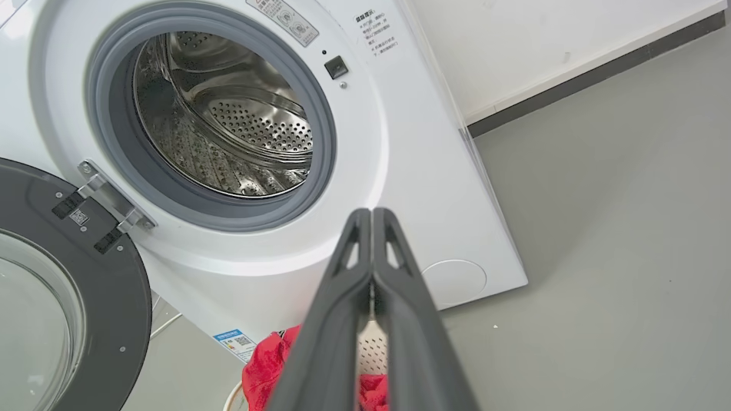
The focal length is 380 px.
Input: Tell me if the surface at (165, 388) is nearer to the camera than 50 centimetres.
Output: no
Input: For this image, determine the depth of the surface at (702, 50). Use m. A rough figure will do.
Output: about 0.87 metres
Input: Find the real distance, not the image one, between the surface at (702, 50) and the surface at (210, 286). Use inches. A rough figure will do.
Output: about 48 inches
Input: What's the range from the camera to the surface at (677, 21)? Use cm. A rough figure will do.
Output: about 89 centimetres
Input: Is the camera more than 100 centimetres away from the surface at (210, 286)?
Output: no
